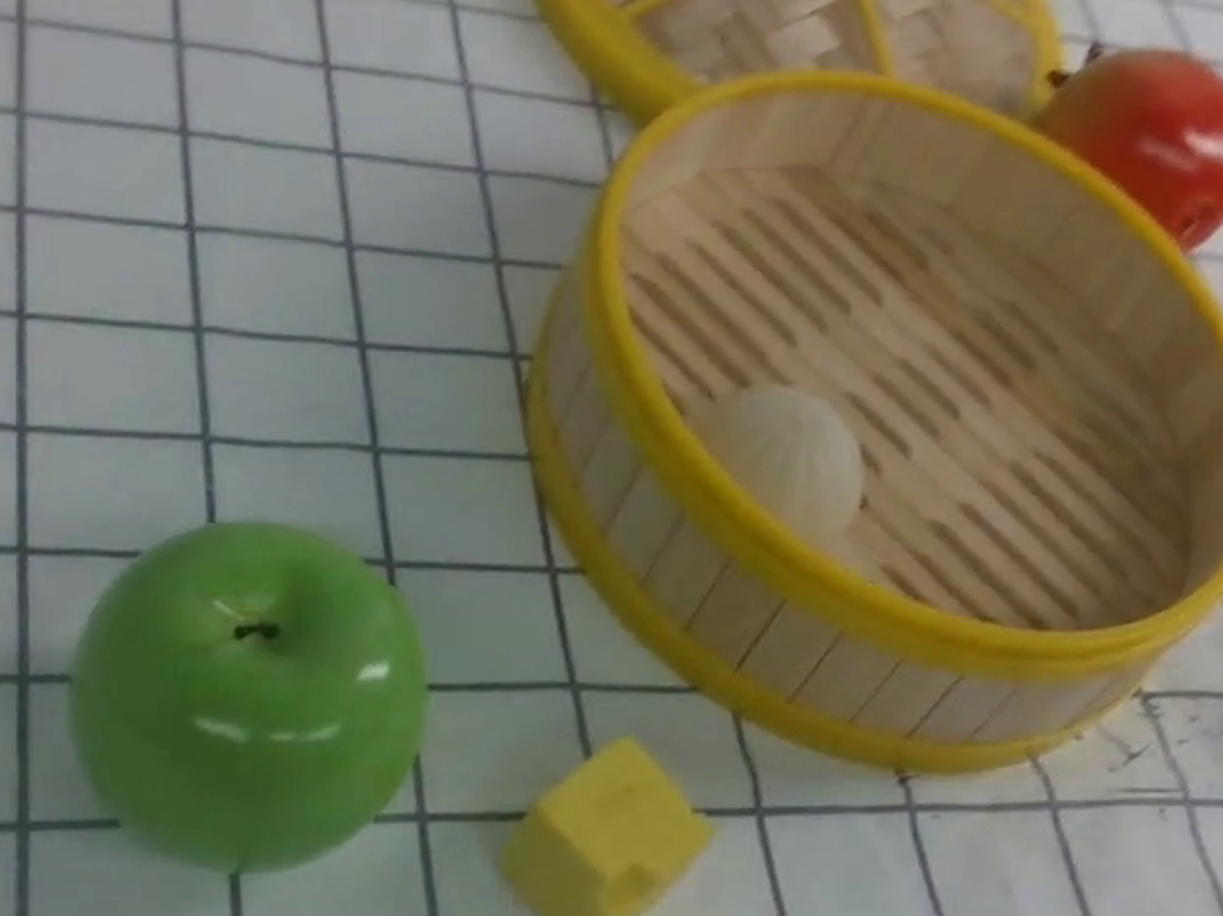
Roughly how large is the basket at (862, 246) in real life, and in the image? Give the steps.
Real span ≈ 20.4 cm
Edge pixels: (586, 240), (1204, 616)
Span in the image = √((1204 - 586)² + (616 - 240)²) = 723 px
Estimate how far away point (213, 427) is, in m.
0.504
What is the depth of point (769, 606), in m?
0.470
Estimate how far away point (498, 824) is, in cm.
46.4
